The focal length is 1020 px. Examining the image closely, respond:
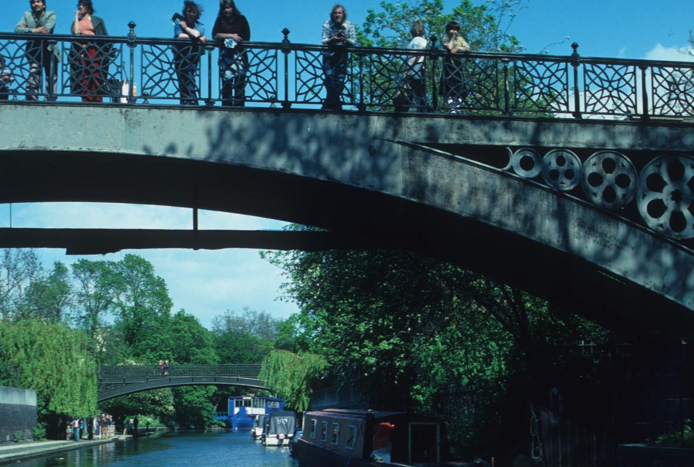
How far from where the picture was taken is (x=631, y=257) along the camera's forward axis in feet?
45.4

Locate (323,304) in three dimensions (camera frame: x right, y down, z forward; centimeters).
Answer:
(-58, 177, 2534)

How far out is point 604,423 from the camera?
17891 mm

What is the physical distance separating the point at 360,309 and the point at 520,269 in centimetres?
796

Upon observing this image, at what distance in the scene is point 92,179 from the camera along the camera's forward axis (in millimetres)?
15300

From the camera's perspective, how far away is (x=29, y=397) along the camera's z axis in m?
53.4

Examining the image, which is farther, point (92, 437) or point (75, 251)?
point (92, 437)

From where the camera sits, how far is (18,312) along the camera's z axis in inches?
2862

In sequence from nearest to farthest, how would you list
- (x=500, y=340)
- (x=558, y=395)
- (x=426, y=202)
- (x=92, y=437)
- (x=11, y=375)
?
(x=426, y=202) < (x=558, y=395) < (x=500, y=340) < (x=11, y=375) < (x=92, y=437)

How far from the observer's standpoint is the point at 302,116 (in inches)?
551

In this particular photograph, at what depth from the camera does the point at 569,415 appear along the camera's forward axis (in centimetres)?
1792

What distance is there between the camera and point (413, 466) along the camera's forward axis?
57.5 feet

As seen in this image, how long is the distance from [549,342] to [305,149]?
1038cm

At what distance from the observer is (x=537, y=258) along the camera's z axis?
15148 mm

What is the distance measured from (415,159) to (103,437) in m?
55.6

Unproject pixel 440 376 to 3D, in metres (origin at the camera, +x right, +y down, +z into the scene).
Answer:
(2.26, 3.46, 24.37)

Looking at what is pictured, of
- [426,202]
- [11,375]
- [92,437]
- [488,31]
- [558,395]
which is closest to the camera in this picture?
[426,202]

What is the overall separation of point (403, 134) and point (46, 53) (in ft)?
16.6

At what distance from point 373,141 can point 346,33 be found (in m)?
1.68

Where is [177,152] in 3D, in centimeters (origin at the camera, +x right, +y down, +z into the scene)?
(-225, -108, 1367)

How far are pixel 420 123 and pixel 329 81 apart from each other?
1.42 m

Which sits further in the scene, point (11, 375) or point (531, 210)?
point (11, 375)
